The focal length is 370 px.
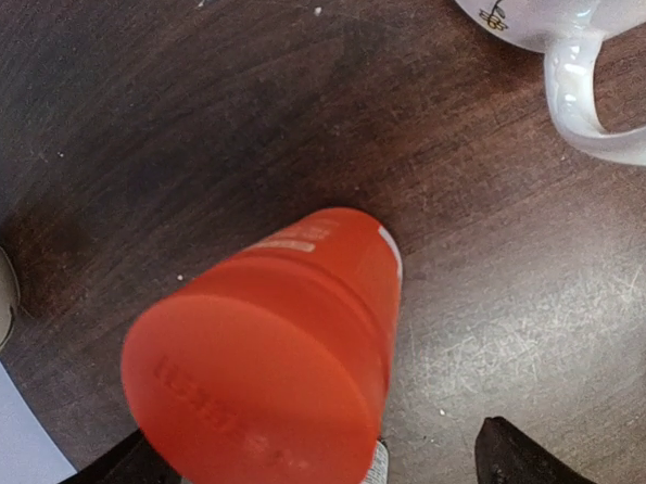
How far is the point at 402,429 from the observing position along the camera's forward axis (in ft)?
0.576

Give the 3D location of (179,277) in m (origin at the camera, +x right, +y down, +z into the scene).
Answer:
(-0.074, 0.018, 0.179)

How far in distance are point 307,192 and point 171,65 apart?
0.094 m

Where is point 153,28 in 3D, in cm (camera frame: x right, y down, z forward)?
(-8.6, -10.9, 15.1)

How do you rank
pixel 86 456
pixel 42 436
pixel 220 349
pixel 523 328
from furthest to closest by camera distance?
pixel 42 436
pixel 86 456
pixel 523 328
pixel 220 349

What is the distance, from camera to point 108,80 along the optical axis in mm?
162

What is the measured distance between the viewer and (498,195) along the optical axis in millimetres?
141

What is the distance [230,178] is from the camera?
0.530 feet

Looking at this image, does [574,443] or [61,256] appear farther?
[61,256]

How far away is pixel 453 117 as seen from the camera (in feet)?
0.450

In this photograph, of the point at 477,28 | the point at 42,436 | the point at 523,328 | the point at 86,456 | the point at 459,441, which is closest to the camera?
the point at 477,28

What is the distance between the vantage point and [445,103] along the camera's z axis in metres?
0.136

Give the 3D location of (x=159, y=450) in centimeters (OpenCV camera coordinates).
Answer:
(-3.5, 4.4, 6.4)

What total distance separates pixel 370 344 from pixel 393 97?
4.35 inches

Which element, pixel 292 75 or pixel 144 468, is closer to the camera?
pixel 144 468

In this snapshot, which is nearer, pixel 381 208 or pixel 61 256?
pixel 381 208

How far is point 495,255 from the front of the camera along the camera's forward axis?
0.146 metres

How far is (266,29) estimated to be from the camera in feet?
0.467

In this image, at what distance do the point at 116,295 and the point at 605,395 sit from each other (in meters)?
0.288

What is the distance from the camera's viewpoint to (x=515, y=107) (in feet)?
0.429

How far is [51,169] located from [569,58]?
268mm

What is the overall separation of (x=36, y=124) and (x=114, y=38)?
8.3 centimetres

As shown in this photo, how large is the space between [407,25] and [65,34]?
19.8 cm
